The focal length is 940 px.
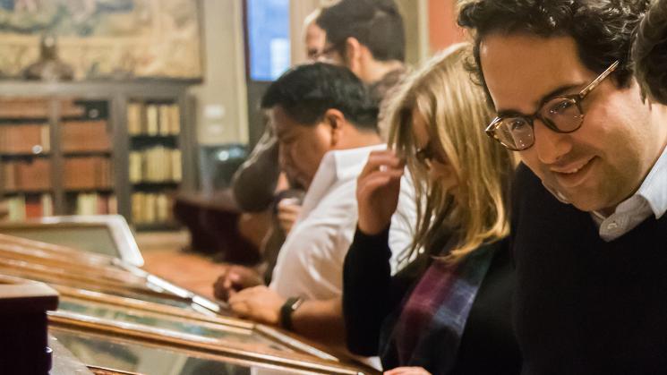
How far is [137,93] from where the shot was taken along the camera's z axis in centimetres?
1171

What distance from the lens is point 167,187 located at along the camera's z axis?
12.1m

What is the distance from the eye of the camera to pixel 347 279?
77.0 inches

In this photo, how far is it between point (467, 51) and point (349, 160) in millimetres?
808

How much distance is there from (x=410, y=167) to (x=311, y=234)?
1.34 ft

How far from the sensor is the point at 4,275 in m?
2.11

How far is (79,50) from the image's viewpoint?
470 inches

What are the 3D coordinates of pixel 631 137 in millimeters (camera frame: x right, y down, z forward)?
(348, -59, 1096)

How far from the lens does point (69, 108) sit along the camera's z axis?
1145cm

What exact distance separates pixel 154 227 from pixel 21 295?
11.2 m

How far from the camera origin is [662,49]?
80cm

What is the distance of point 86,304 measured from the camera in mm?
1915

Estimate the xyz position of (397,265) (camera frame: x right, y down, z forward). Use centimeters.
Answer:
(14, 18, 214)

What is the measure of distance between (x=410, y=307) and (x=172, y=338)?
44 cm

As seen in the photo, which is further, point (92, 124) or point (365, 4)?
point (92, 124)

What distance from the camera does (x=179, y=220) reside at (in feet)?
36.3

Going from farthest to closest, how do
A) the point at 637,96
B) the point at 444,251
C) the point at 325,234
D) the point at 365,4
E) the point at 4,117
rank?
the point at 4,117, the point at 365,4, the point at 325,234, the point at 444,251, the point at 637,96

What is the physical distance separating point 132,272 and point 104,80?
9.25 meters

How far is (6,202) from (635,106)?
1096cm

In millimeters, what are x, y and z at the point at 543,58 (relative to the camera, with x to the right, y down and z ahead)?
(250, -153, 1114)

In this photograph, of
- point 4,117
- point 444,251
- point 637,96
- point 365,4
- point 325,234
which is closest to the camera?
point 637,96

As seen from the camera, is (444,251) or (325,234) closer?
(444,251)

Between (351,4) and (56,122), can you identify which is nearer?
(351,4)
